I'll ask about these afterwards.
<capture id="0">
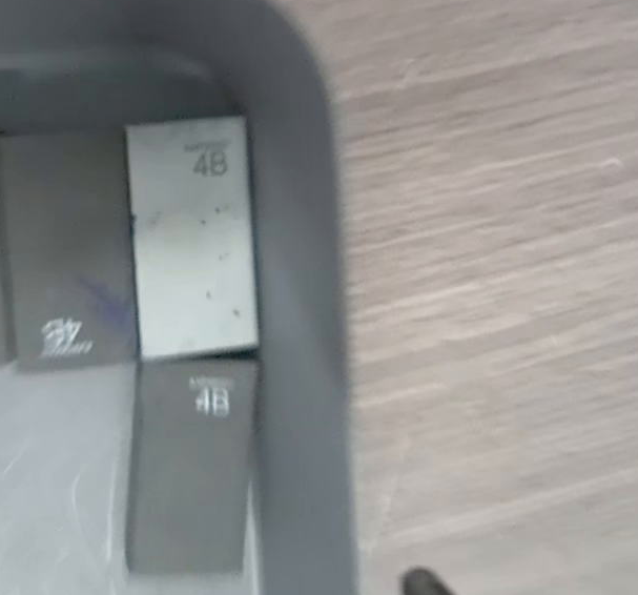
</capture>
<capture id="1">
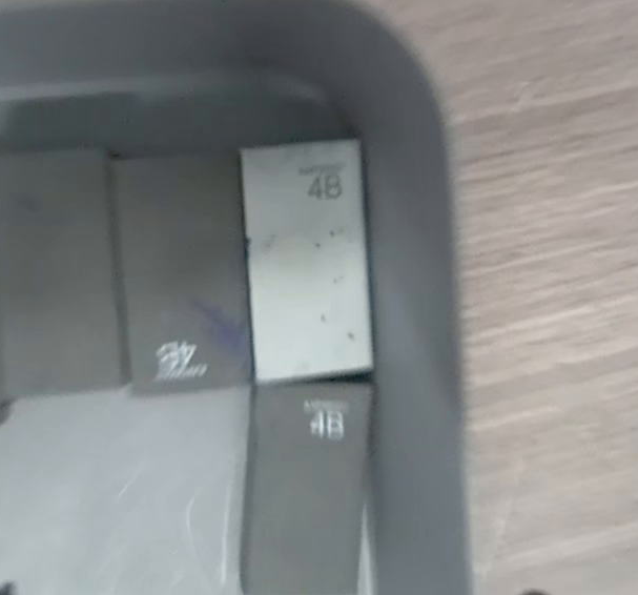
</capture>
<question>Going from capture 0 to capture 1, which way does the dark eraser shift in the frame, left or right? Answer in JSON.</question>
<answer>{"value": "right"}</answer>
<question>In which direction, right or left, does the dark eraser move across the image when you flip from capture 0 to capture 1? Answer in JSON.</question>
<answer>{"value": "right"}</answer>
